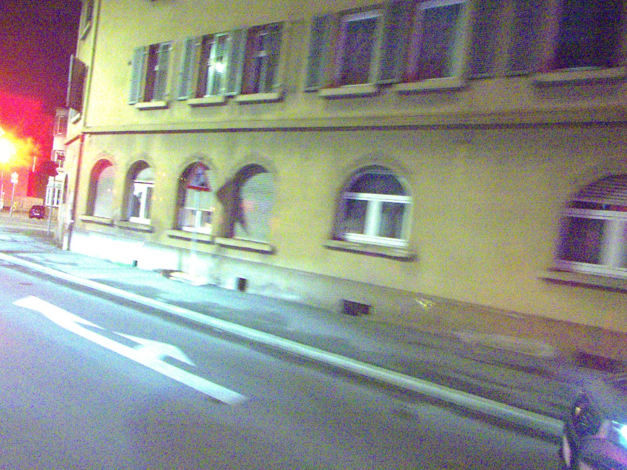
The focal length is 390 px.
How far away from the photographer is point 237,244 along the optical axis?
9.25 metres

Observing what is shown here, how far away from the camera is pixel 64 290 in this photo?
7.26 meters

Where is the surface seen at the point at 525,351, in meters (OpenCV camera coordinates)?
(3.49, 1.85, 6.44)

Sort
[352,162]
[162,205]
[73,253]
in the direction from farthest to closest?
1. [73,253]
2. [162,205]
3. [352,162]

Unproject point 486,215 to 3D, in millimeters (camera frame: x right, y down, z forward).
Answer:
(3021, -332, 6872)

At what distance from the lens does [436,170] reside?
7.30m

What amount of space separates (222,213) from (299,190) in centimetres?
222

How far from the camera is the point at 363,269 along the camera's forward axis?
309 inches

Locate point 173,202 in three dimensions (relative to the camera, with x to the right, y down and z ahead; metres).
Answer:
(-3.83, -0.85, 10.48)

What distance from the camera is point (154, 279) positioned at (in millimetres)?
9536

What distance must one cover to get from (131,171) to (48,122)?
32267 mm

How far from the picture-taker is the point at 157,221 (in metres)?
10.7

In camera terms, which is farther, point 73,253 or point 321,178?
point 73,253

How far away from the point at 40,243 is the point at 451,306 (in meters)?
15.2

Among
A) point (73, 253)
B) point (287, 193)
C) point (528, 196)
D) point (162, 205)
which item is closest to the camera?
point (528, 196)

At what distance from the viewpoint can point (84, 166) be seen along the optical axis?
1248cm

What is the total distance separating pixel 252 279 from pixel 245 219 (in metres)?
1.51

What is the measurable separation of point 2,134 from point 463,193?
54.6 feet

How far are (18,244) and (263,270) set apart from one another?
1076 centimetres

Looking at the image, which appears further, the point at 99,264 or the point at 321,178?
the point at 99,264

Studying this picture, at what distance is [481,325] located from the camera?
675 centimetres

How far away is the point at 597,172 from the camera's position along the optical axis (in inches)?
244

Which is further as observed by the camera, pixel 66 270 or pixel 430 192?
pixel 66 270
